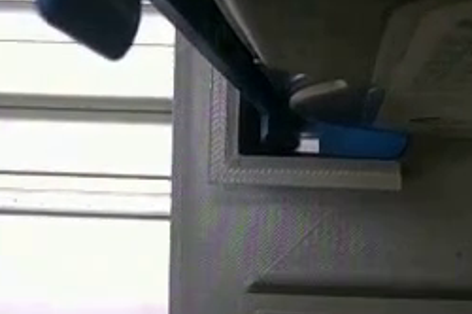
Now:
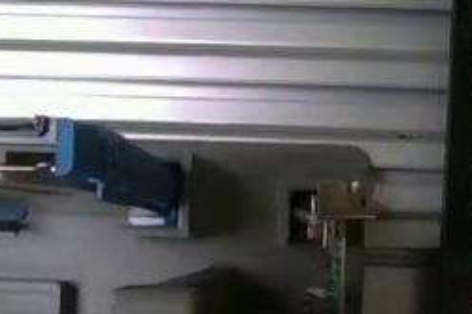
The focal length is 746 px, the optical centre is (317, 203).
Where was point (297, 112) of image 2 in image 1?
out of view
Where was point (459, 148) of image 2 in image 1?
out of view
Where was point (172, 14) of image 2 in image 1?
out of view
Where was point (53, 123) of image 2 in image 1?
out of view
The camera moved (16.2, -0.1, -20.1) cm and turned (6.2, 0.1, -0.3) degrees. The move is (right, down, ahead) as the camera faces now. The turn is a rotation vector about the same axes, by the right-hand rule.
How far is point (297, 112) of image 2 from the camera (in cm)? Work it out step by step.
Same point in image 1: out of view, so can't triangulate
Depth by eye ~ 37.1 cm
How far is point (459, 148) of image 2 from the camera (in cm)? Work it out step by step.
Same point in image 1: out of view, so can't triangulate
Depth by eye ~ 34.7 cm
